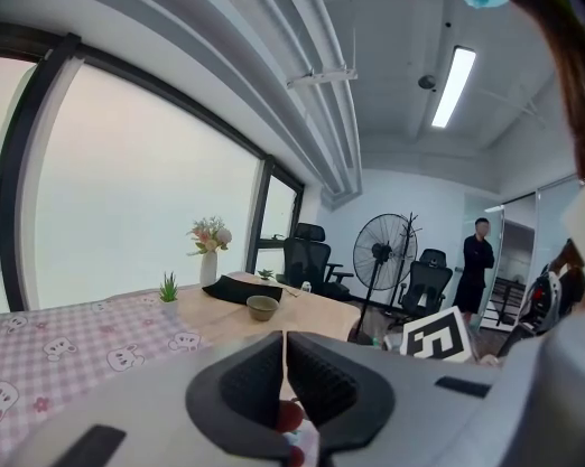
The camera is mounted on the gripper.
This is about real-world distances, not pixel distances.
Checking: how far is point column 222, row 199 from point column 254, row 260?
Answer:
approx. 0.678 meters
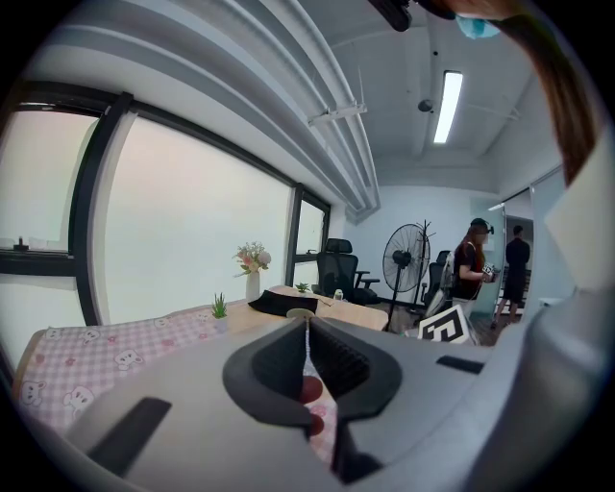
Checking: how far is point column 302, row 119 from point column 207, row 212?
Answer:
approx. 0.987 meters
